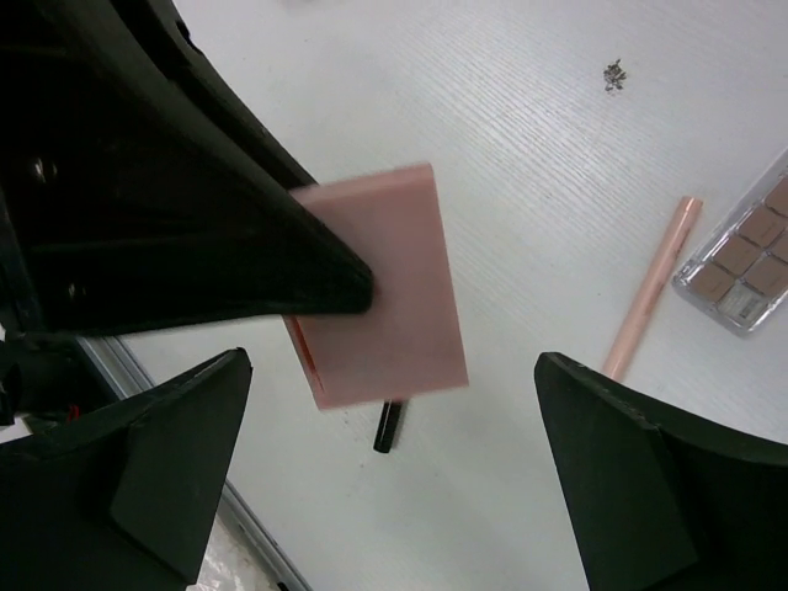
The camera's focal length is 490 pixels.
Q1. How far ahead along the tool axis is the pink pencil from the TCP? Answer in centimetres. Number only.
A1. 10.3

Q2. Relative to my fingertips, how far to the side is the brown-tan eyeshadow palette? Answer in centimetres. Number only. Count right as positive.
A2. 20.4

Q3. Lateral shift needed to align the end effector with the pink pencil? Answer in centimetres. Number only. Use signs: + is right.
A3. 15.3

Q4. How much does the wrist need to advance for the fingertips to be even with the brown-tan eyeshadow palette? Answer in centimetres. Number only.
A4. 11.4

